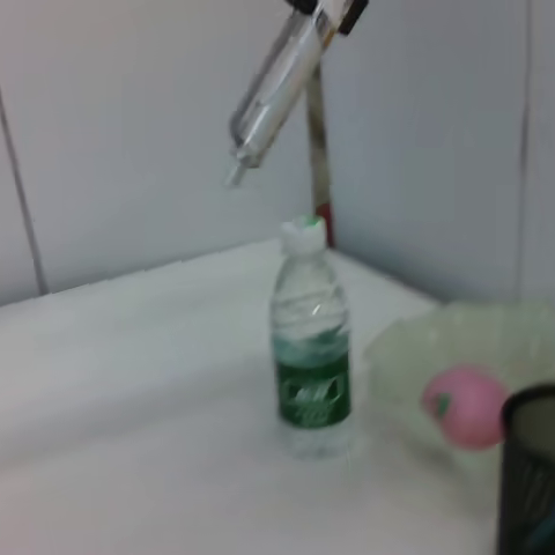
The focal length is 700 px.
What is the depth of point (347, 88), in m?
0.92
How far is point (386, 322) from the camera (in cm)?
74.6
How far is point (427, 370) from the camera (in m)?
0.60
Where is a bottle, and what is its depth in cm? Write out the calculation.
Location: (310, 332)
Edge pixels: (306, 217), (314, 457)
Span in pixels = √((314 − 306)² + (457 − 217)²) = 240 px
Actual span ≈ 18.3 cm
Distance from the camera = focal length × actual span / span in pixels = 700 × 18.3 / 240 = 53.4 cm
